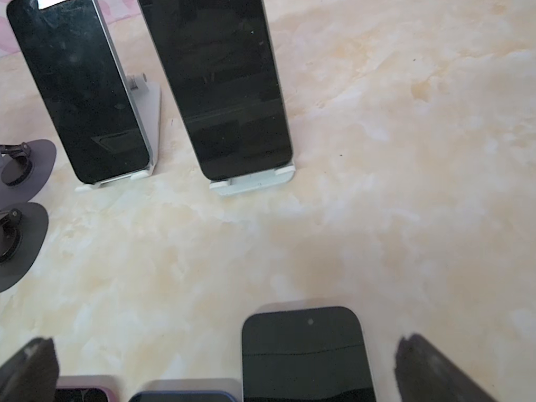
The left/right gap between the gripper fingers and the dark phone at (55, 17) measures 13 centimetres left.
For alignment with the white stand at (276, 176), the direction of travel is right.
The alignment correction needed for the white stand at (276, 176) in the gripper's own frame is 4 centimetres right and 5 centimetres down.
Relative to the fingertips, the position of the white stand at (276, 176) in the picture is higher.
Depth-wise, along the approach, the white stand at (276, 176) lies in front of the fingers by 17 centimetres.
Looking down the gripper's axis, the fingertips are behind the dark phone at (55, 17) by 22 centimetres.
